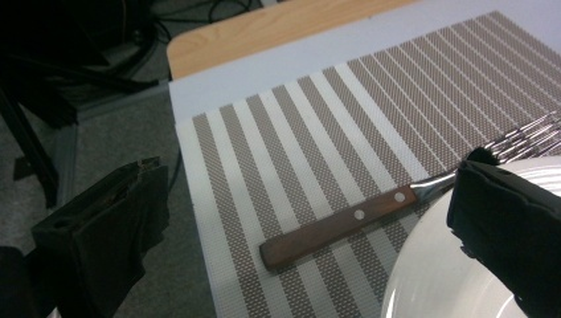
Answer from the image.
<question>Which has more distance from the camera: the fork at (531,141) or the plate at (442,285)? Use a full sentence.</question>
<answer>Comparing the plate at (442,285) with the fork at (531,141), the object at greater depth is the fork.</answer>
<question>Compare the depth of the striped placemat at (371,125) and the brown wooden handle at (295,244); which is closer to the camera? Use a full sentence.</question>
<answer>Of the brown wooden handle at (295,244) and the striped placemat at (371,125), the one nearer the lens is the brown wooden handle.</answer>
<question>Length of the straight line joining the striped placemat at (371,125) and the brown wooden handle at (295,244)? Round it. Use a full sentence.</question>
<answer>The vector from the striped placemat at (371,125) to the brown wooden handle at (295,244) has a length of 0.10 m.</answer>
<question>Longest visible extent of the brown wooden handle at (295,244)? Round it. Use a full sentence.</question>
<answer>The span of the brown wooden handle at (295,244) along its longest direction is 0.10 m.</answer>
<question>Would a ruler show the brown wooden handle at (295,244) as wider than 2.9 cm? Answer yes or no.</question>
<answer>No</answer>
